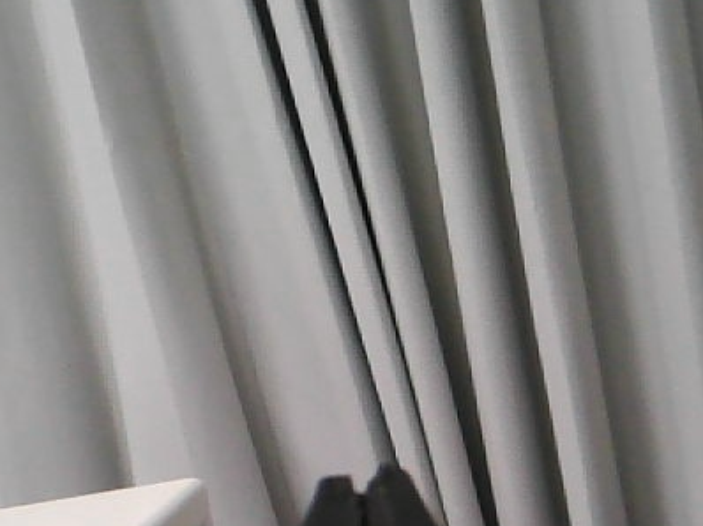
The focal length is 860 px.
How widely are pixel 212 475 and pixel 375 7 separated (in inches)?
16.91

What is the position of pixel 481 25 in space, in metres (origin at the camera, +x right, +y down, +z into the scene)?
(0.113, -0.207, 0.764)

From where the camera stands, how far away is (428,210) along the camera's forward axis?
76.1 centimetres

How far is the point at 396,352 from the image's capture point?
0.74m

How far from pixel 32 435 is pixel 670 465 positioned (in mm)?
548

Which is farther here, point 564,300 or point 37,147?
point 37,147

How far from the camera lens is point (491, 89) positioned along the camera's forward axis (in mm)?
767

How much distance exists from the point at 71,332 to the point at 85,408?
70 millimetres

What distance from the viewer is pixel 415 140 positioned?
764mm

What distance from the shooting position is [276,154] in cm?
76.7

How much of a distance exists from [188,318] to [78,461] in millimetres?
167

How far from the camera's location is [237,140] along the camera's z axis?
0.78m

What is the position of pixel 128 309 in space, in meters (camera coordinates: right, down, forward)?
(-0.191, 0.040, 0.746)

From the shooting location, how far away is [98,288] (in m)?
0.77

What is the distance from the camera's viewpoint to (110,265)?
753 mm

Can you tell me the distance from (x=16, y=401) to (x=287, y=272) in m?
0.26

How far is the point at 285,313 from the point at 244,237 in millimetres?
78

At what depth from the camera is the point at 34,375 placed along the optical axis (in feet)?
2.51

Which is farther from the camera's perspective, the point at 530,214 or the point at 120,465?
the point at 120,465

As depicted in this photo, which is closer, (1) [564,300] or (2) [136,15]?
(1) [564,300]

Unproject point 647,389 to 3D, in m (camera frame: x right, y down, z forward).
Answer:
(0.252, 0.108, 0.728)
